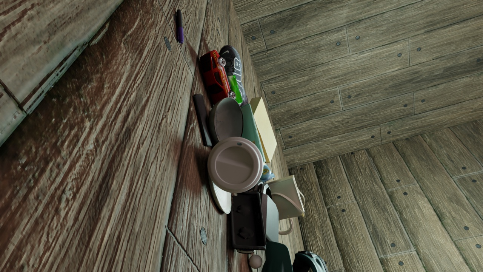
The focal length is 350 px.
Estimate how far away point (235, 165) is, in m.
0.828
